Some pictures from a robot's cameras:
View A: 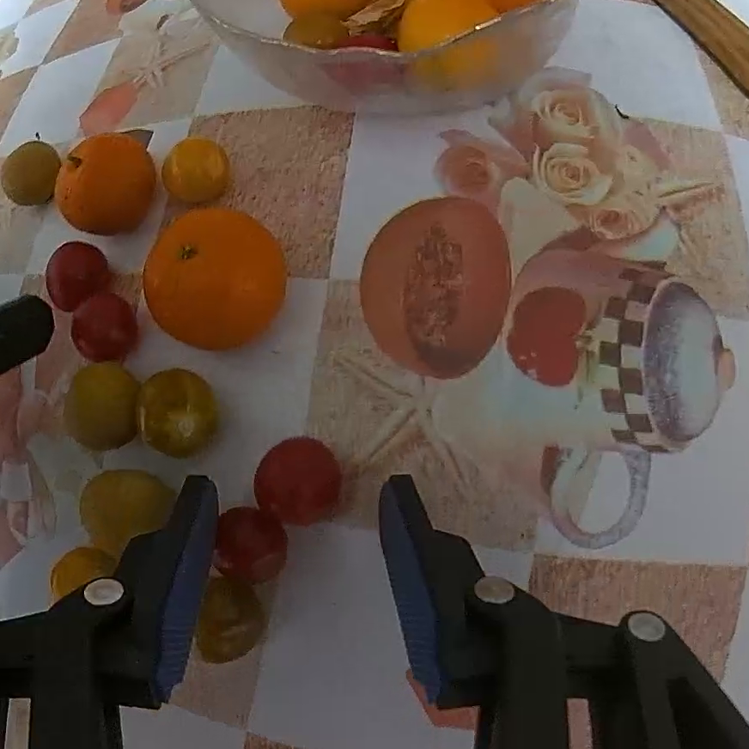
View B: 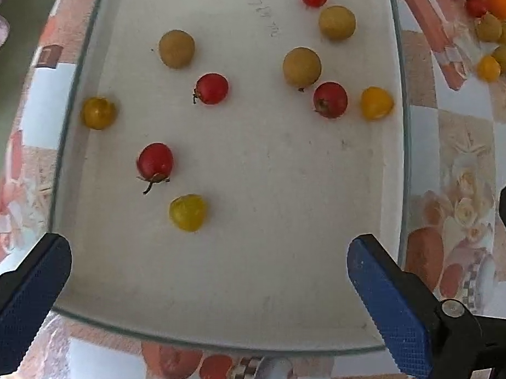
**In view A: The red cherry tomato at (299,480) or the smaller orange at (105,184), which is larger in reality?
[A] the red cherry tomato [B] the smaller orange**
[B] the smaller orange

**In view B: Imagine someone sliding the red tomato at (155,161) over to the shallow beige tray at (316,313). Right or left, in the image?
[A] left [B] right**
[B] right

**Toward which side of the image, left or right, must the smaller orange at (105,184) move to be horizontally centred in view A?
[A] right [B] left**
[A] right

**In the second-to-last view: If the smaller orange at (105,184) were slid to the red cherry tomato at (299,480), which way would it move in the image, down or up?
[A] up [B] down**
[B] down

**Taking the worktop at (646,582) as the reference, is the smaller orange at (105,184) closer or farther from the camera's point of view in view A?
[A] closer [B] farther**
[B] farther

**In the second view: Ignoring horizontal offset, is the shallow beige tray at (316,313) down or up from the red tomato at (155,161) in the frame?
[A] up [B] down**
[B] down

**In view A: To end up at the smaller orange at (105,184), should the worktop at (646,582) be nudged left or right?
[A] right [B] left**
[B] left

